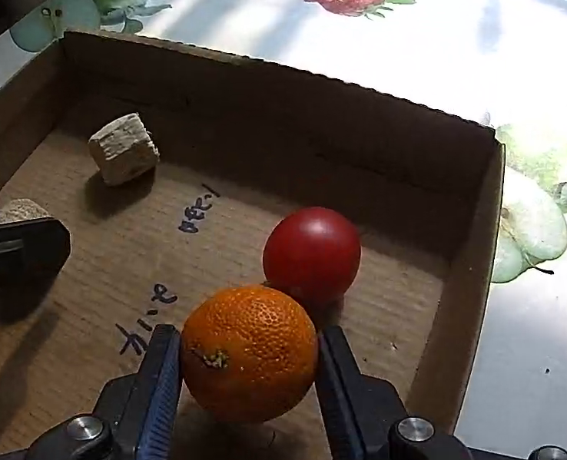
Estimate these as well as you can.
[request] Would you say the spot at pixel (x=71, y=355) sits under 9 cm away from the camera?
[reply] No
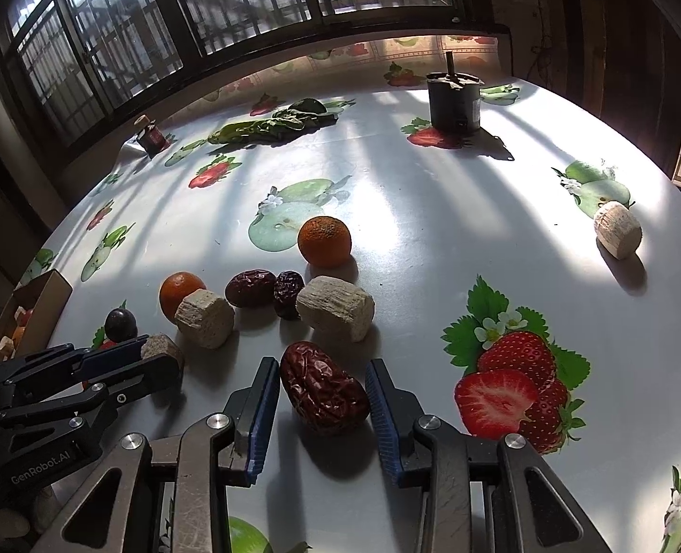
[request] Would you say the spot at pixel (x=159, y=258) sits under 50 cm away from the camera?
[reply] Yes
